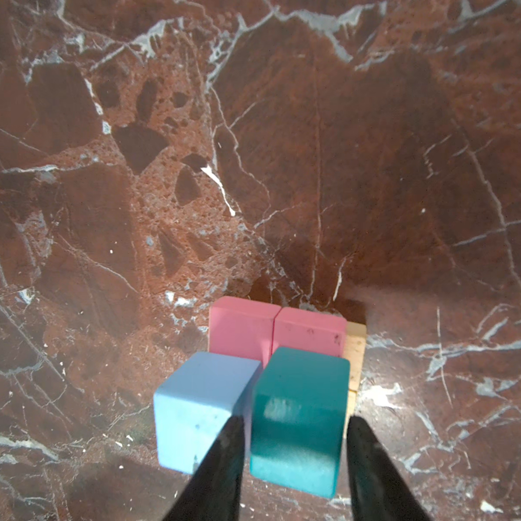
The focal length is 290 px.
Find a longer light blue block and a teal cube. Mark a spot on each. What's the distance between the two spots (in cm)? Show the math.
Longer light blue block: pixel (205, 393), depth ≈ 10.1 cm
Teal cube: pixel (301, 391), depth ≈ 9.4 cm
Gap across the image ≈ 3.3 cm
Depth gap = 10.1 - 9.4 = 0.7 cm
Total distance = √(gap across the image² + depth gap²) = √(3.3² + 0.7²) = 3.4 cm
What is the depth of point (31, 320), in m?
0.194
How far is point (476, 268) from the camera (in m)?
0.125
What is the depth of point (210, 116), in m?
0.140
